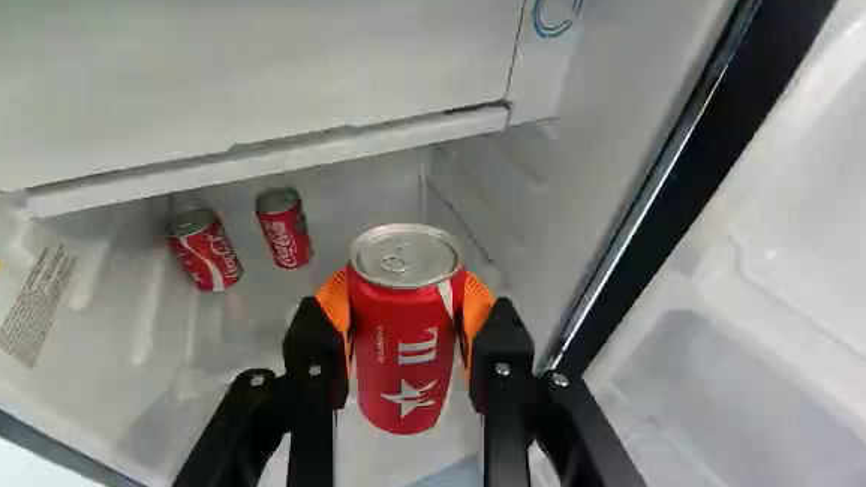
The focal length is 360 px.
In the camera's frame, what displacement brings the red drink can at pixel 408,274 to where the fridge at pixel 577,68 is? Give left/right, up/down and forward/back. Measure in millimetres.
Right by 129 millimetres, up by 142 millimetres, forward by 111 millimetres.
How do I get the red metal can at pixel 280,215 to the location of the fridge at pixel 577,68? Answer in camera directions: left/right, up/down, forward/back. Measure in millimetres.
Right by 282 millimetres, up by 107 millimetres, back by 162 millimetres.
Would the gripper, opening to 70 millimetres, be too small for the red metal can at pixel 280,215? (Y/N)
N.
